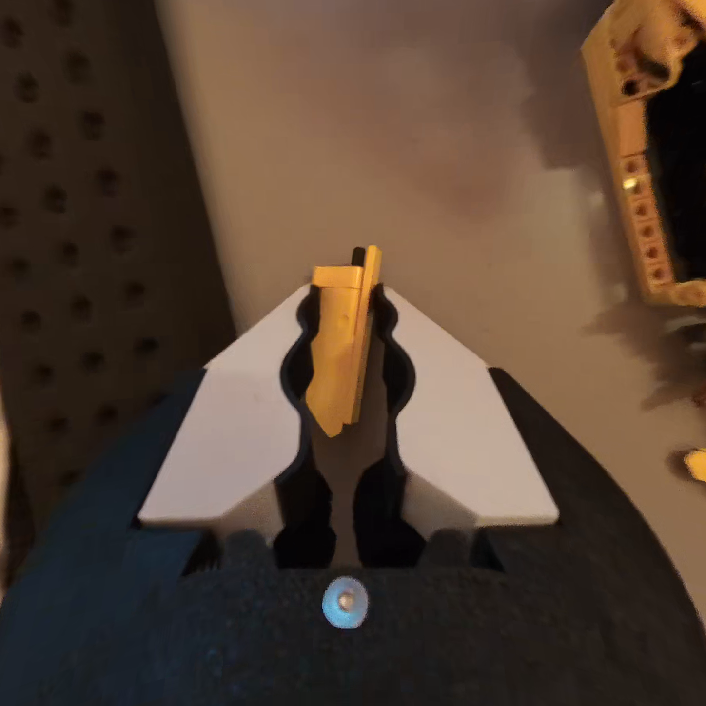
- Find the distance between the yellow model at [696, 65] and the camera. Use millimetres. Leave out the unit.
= 121
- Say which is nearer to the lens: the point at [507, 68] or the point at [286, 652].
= point at [286, 652]
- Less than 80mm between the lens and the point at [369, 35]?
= no
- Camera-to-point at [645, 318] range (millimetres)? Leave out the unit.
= 150
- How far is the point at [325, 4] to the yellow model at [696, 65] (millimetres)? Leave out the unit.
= 134
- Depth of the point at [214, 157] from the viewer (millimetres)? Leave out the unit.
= 160
